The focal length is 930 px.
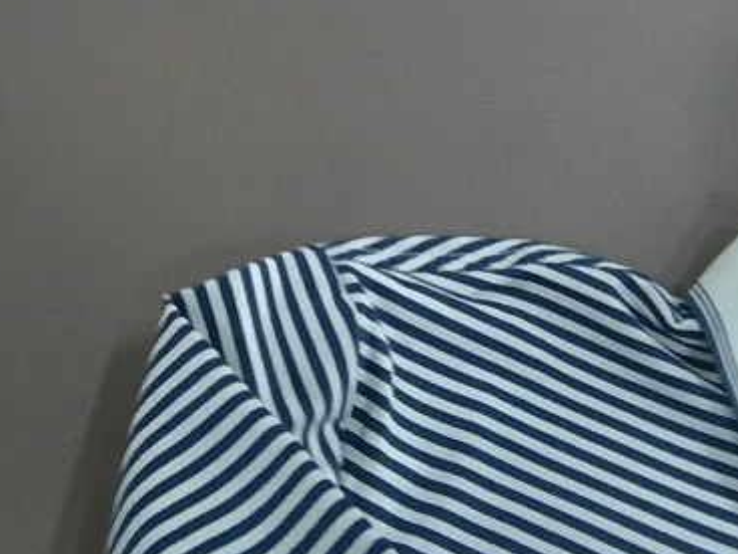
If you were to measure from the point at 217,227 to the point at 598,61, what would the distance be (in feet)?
0.462

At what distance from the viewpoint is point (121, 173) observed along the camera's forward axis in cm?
26.1

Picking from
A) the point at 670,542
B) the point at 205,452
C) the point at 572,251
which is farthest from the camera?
the point at 572,251

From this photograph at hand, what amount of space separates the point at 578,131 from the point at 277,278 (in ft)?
0.382

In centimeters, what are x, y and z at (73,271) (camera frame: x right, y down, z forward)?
(-8.0, -0.1, 24.8)

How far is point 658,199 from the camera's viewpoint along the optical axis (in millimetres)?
299

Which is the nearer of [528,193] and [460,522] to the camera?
[460,522]

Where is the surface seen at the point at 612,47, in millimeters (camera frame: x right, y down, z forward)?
(81, -77, 315)

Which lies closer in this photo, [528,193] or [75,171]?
[75,171]

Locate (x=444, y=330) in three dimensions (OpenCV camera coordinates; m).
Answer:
(0.021, 0.015, 0.261)

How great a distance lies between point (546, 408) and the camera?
262 mm

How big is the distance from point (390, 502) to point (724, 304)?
0.379ft

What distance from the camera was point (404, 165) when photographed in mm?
282

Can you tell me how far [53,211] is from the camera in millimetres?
253

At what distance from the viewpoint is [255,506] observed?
0.643 feet

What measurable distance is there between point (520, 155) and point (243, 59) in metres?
0.091

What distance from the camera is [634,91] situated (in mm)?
311

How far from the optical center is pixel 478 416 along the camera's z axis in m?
0.256

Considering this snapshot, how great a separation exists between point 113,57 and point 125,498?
0.445ft

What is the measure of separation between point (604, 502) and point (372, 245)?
94 millimetres

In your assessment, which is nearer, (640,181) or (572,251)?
(572,251)

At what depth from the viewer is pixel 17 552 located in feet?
0.723

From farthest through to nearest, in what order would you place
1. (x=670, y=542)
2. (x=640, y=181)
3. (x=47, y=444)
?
(x=640, y=181)
(x=670, y=542)
(x=47, y=444)
